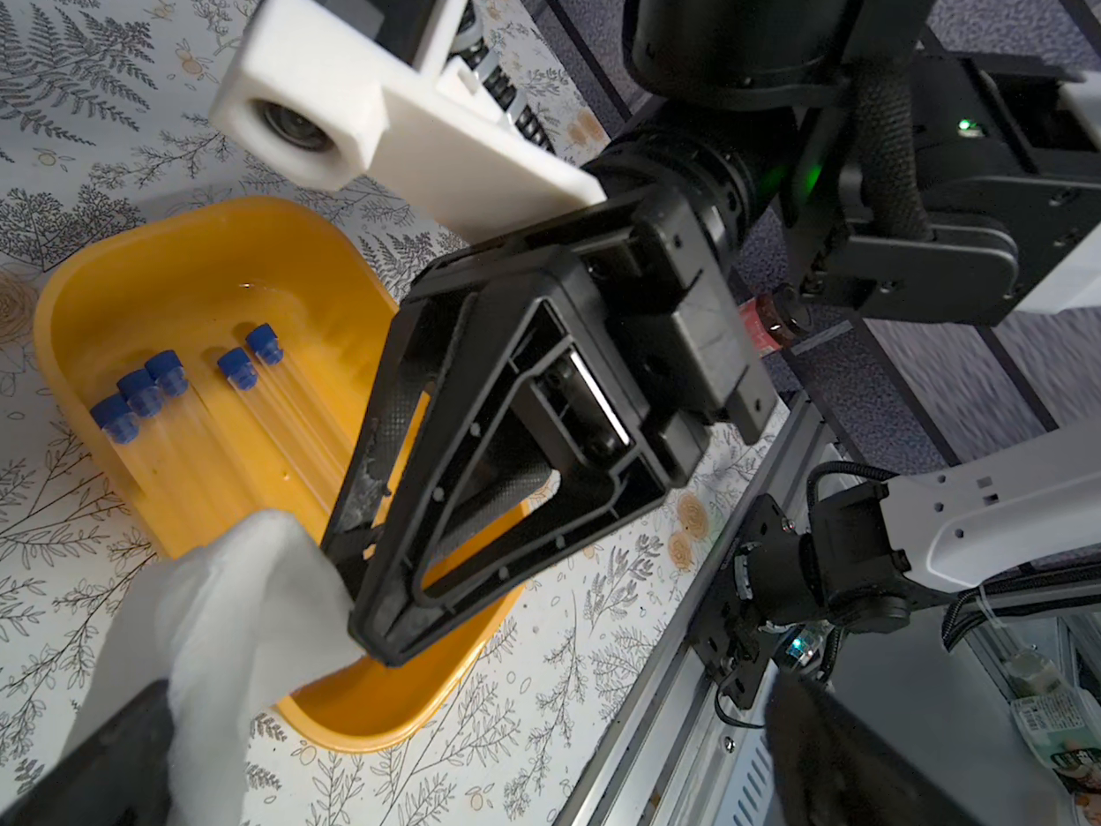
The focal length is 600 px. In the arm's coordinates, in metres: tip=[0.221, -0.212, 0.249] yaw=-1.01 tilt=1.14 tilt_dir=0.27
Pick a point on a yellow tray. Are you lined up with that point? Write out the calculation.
Yellow tray: pixel (56, 333)
Where the gripper would land if lowered vertically: (186, 755)
Error right in the image ≈ -0.097 m
Error up in the image ≈ 0.135 m
Image right, in the arm's axes = (cos(yaw), sin(yaw)) = (cos(-1.01), sin(-1.01)) = (0.532, -0.847)
Image up, in the arm's axes = (-sin(yaw), cos(yaw)) = (0.847, 0.532)
Move = error right × image right + error up × image up = -0.097 × (0.532, -0.847) + 0.135 × (0.847, 0.532) = (0.063, 0.154) m
Target = tip + move = (0.221, -0.212) + (0.063, 0.154) = (0.284, -0.058) m
Distance to move = √(0.063² + 0.154²) = 0.166 m
Lined up (within 0.02 m)? 0.166 ≥ 0.02, so no
